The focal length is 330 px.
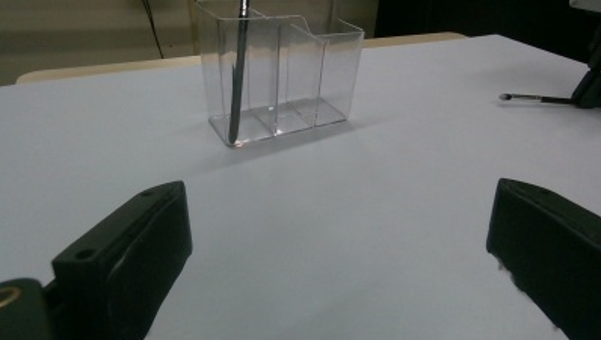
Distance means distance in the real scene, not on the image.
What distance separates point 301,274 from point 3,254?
162 mm

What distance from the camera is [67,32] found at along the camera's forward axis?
117.1 centimetres

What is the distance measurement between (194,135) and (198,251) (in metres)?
0.128

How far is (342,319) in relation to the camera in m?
0.162

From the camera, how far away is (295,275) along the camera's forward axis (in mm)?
180

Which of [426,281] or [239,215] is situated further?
[239,215]

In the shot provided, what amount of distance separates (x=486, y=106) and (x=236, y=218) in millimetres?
326

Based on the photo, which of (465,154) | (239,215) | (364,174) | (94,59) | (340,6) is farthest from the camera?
(340,6)

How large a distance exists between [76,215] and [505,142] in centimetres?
36.0

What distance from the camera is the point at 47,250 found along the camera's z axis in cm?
18.3

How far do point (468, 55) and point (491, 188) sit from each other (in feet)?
1.199

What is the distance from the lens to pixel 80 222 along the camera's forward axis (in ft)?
0.654

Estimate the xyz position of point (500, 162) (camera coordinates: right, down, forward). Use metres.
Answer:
(0.177, -0.007, 0.285)

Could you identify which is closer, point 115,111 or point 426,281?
point 426,281

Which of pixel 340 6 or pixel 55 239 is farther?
pixel 340 6

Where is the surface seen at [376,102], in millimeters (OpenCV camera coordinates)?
(85, -76, 365)

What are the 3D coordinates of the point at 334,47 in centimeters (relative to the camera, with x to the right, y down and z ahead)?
(2.8, -10.0, 26.6)

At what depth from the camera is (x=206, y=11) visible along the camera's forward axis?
0.228m

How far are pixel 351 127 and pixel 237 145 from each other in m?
0.111

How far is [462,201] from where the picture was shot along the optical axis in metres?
0.240

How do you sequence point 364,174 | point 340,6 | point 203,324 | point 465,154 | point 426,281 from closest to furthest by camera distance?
point 203,324, point 426,281, point 364,174, point 465,154, point 340,6

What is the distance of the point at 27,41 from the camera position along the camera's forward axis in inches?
44.48

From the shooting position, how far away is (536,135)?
33.1cm
